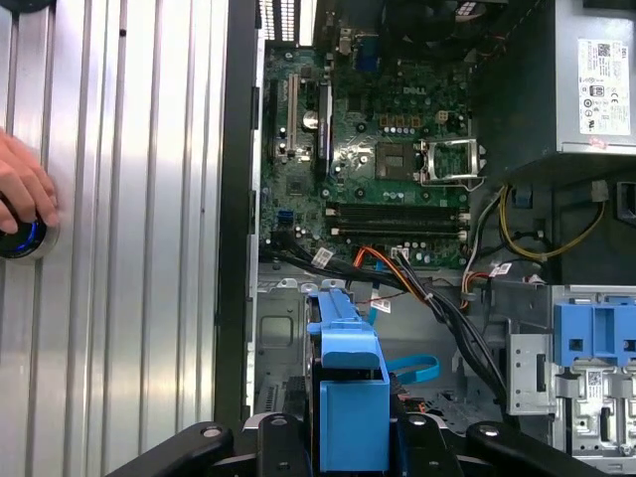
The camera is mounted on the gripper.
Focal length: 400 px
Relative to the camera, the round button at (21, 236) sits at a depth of 399 millimeters.
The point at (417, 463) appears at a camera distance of 92 millimeters.
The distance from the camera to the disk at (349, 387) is 117 millimeters.
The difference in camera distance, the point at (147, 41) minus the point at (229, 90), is 178 millimeters.
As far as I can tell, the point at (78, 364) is 432 millimeters from the camera.
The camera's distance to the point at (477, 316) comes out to 401 millimeters.
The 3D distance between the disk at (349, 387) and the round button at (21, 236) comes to 422 millimeters.
